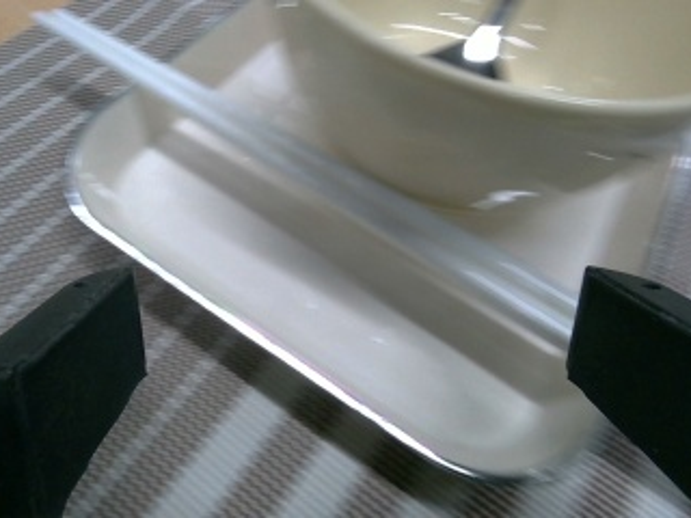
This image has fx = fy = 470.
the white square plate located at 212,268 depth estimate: 128 millimeters
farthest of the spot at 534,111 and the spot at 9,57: the spot at 9,57
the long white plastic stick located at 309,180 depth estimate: 147 millimeters
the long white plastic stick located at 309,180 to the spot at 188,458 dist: 86 millimeters
